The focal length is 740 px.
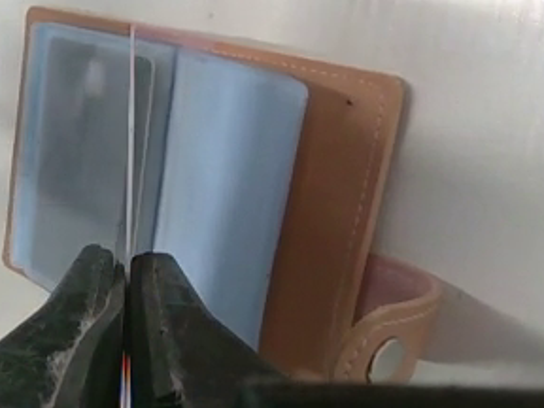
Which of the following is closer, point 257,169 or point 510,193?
point 510,193

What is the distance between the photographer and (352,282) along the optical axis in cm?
18.1

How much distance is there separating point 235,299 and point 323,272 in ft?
0.095

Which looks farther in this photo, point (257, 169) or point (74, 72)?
point (74, 72)

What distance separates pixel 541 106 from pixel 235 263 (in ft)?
0.279

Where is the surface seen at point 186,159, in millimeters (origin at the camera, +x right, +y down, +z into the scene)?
(-25, -13, 211)

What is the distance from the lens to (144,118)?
0.717 ft

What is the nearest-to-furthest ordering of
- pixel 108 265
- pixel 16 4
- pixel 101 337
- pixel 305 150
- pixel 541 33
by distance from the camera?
pixel 101 337 → pixel 108 265 → pixel 541 33 → pixel 305 150 → pixel 16 4

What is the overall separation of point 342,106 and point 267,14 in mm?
36

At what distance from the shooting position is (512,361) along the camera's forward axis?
0.532 feet

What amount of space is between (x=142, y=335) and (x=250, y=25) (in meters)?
0.124

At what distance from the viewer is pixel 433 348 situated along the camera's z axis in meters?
0.173

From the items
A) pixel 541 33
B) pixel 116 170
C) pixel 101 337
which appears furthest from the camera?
pixel 116 170

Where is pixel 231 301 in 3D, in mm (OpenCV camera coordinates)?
(-11, 26, 202)

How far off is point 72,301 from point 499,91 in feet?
0.323

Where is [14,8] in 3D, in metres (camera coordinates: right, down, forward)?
(-0.102, -0.078, 0.279)

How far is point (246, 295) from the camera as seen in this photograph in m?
0.198

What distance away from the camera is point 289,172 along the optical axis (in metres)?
0.188

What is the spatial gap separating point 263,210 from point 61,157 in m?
0.092

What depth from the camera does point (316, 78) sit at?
0.605 feet

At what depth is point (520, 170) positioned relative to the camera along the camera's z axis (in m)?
0.158

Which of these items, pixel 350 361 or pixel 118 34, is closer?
pixel 350 361

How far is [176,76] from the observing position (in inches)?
8.26
